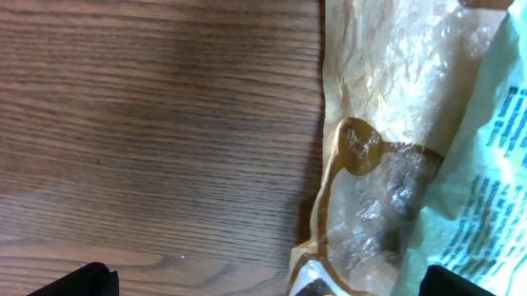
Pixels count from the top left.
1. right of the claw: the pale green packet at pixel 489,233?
yes
